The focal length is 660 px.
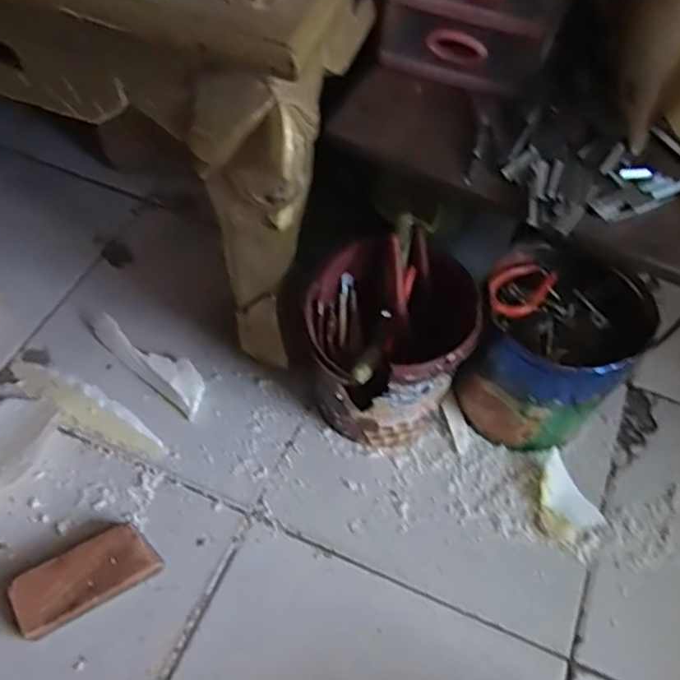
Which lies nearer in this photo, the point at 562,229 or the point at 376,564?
the point at 562,229

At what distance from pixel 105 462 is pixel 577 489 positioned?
44.6cm

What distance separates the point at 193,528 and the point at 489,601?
267mm

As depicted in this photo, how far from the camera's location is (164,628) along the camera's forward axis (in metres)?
0.535

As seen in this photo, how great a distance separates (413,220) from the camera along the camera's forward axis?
0.566m

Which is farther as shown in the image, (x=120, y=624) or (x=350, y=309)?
(x=350, y=309)

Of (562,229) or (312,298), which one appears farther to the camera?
(312,298)

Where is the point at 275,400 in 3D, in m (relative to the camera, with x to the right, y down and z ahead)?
(-0.064, 0.061, 0.659)

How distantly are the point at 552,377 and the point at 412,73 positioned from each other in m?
0.286

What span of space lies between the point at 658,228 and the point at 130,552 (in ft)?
1.616

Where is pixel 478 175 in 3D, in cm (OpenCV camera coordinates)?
(10.7, -12.7, 51.1)

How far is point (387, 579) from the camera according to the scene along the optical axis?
57.3 cm

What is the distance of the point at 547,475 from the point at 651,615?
0.474 feet

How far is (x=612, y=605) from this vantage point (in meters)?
0.570

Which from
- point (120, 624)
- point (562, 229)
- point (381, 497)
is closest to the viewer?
point (562, 229)

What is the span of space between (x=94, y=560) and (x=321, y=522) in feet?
0.637

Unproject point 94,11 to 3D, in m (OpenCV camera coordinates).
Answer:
(-0.144, -0.193, 0.391)

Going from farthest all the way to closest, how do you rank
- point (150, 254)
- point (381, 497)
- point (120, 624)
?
point (150, 254) > point (381, 497) > point (120, 624)

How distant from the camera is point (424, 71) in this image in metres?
0.566

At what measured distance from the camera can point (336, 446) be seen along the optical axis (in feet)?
2.091

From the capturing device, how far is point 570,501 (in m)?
0.613

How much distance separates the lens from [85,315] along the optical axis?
0.716 meters

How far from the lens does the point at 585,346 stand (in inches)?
23.11
